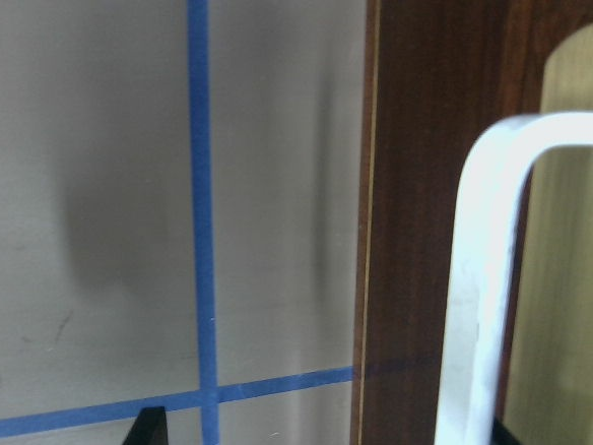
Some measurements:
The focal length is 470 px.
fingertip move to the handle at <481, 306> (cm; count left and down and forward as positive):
-4.3, -4.5, -3.1
